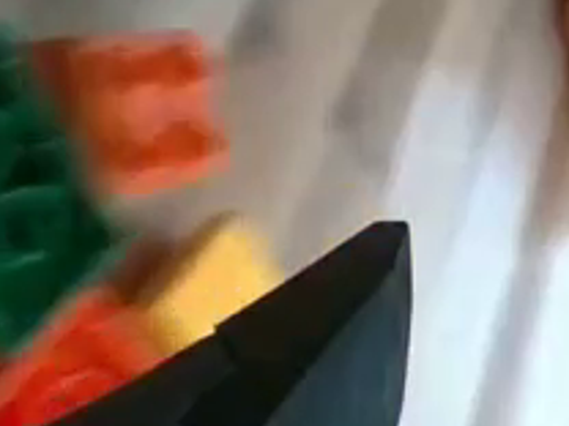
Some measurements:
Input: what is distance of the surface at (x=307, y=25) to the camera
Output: About 26.2 centimetres from the camera.
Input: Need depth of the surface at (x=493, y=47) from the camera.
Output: Approximately 36.1 centimetres.
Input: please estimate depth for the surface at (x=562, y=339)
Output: Looks like 41.1 centimetres.
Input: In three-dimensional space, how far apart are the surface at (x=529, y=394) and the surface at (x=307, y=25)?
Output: That's roughly 20.2 centimetres.
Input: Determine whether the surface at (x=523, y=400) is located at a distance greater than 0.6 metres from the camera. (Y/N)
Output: N
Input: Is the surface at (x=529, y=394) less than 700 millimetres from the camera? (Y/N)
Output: Y
